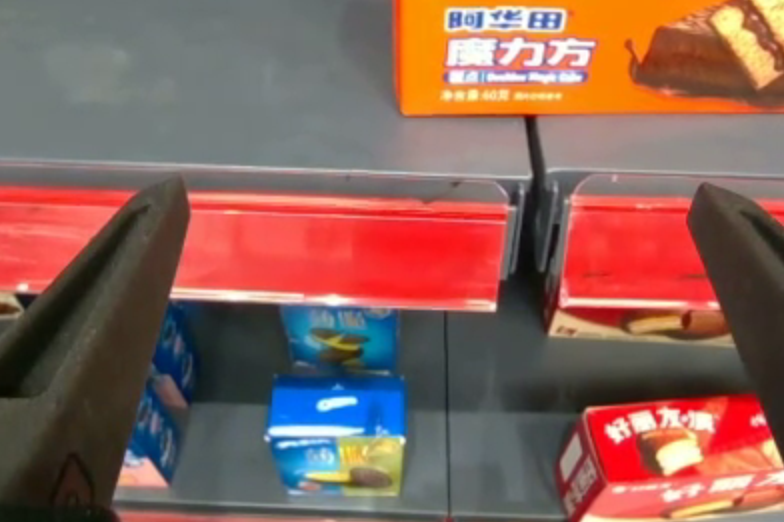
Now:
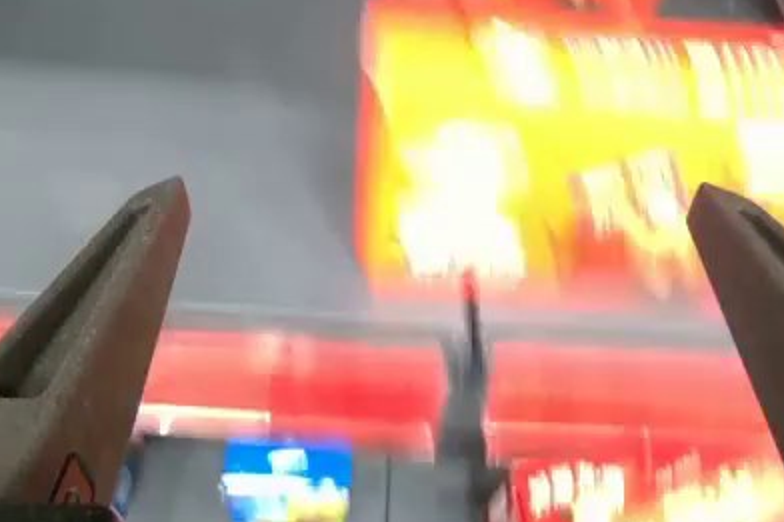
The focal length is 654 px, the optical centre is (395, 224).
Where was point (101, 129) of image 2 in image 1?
[111, 5]
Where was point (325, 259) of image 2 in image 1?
[365, 115]
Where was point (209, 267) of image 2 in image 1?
[232, 128]
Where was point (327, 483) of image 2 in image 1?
[379, 432]
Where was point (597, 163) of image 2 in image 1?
out of view
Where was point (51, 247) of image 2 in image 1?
[56, 116]
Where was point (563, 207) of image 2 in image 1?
[648, 16]
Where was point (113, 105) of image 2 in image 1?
out of view
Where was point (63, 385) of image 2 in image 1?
on the gripper
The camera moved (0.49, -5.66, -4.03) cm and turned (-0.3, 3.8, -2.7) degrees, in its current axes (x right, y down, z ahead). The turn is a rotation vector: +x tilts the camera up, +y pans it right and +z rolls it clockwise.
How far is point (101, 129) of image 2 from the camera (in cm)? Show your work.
Match in image 1: (111, 5)
Lens distortion: small
Corrected for the turn = (111, 5) rotated by (0.3, -3.8, 2.7) degrees = (69, -20)
Shift in y = -20 - 129 = -149 px
Pixels from centre = -20 - 224 = -244 px
Depth = (focal length * move down - pixels from centre * move ahead) / shift = (654 * (-5.66) - (-244) * (-4.03)) / (-149) = (-3701.64 - 983.32) / (-149) = -4684.96 / (-149) = 31.4 cm
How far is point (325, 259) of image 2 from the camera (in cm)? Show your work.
Match in image 1: (365, 115)
Lens distortion: small
Corrected for the turn = (365, 115) rotated by (0.3, -3.8, 2.7) degrees = (327, 109)
Shift in y = 109 - 259 = -150 px
Pixels from centre = 109 - 224 = -115 px
Depth = (focal length * move down - pixels from centre * move ahead) / shift = (654 * (-5.66) - (-115) * (-4.03)) / (-150) = (-3701.64 - 463.45) / (-150) = -4165.09 / (-150) = 27.8 cm
